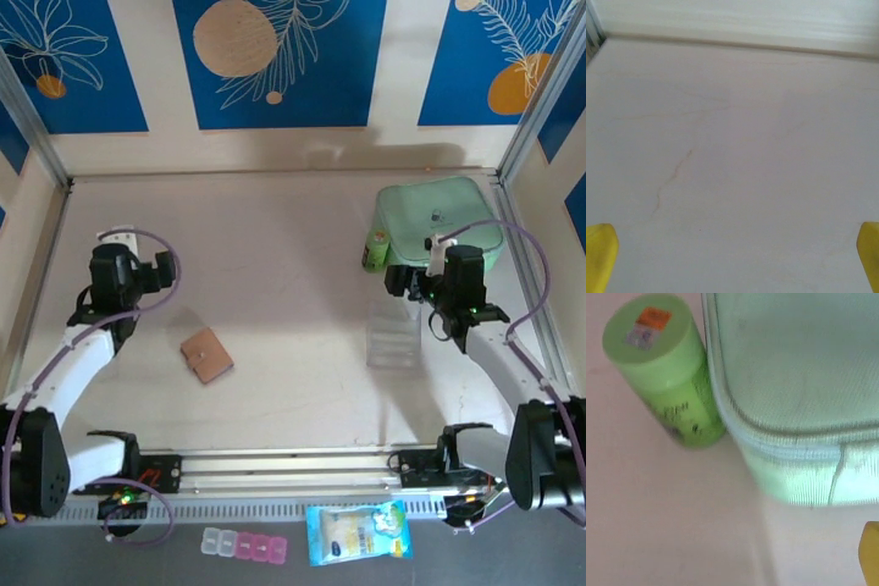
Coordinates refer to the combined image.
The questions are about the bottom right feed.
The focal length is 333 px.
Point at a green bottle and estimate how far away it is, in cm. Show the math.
Location: (664, 377)
Edge pixels: (630, 387), (706, 359)
Span in the image = √((706 - 630)² + (387 - 359)²) = 81 px
True span ≈ 4.3 cm
Depth = focal length · true span / span in the image = 333 · 4.3 / 81 = 17.7 cm
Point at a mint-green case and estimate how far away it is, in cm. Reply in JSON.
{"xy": [843, 344], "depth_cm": 15.5}
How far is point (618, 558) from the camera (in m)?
0.226
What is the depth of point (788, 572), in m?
0.196
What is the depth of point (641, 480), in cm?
24.9
